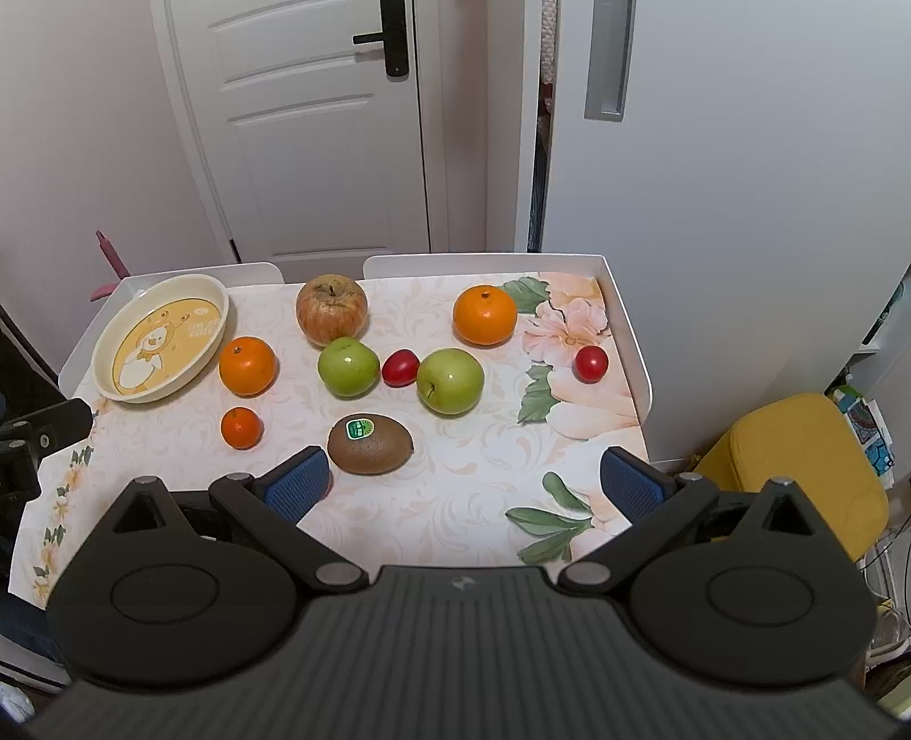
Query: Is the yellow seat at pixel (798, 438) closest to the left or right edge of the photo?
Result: right
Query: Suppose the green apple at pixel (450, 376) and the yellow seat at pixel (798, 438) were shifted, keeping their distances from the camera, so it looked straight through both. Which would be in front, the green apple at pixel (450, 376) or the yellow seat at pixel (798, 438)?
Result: the green apple
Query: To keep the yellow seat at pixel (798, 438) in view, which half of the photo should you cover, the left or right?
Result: left
